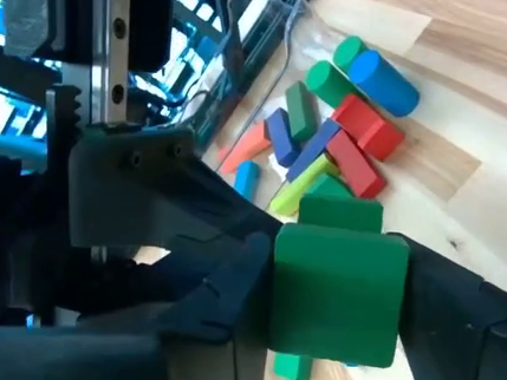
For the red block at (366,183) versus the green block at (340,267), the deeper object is the red block.
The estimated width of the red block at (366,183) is 25 millimetres.
